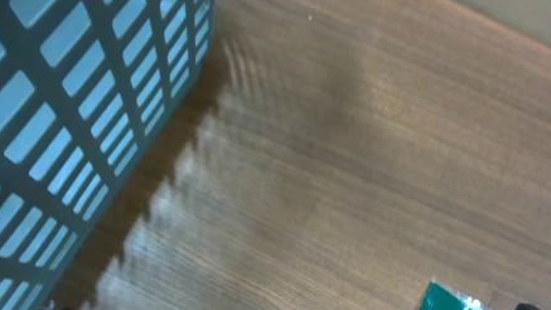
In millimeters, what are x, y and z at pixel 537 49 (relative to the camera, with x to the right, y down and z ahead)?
(288, -116, 440)

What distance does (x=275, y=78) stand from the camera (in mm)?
401

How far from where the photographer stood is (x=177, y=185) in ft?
1.140

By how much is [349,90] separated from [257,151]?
0.370ft

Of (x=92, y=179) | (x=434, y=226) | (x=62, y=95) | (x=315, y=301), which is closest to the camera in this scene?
(x=62, y=95)

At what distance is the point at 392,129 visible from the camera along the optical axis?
0.387m

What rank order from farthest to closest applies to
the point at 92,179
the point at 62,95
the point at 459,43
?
the point at 459,43 → the point at 92,179 → the point at 62,95

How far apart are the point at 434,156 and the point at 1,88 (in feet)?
1.100

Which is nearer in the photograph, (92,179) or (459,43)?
(92,179)

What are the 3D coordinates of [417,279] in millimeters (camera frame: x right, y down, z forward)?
(118, 103, 327)

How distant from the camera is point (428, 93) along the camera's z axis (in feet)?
1.333

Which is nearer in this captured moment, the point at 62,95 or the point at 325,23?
the point at 62,95

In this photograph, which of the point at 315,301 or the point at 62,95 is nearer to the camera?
the point at 62,95

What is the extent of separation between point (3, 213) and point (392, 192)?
0.285 metres

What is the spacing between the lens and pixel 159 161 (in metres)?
0.355

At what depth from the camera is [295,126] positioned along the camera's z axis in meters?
0.380

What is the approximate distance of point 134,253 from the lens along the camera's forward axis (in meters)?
0.321

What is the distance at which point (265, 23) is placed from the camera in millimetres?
429

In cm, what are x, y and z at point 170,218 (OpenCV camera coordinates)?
(-8.5, 5.2, 33.5)

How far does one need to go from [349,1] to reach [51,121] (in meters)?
0.351

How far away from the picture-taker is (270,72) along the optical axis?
0.404m

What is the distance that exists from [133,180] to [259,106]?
5.09 inches

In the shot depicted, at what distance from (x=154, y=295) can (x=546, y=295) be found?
1.064 ft
